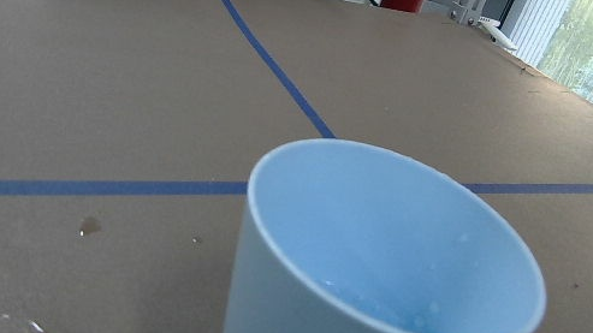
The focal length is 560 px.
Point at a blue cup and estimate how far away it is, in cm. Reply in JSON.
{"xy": [379, 275], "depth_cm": 18.3}
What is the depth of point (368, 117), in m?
0.415
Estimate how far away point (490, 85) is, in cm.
57.0
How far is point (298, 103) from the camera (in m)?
0.399
